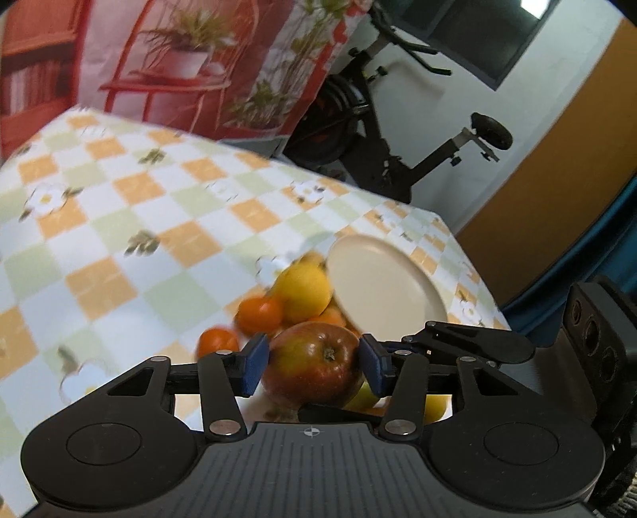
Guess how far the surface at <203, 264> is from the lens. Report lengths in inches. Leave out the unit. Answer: 11.3
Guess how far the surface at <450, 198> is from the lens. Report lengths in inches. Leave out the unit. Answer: 55.3
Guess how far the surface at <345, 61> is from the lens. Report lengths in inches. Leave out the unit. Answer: 45.6
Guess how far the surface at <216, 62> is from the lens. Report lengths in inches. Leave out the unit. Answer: 27.9
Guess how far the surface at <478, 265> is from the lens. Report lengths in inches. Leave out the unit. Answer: 36.2
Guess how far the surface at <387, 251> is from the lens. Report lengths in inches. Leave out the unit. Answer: 17.0
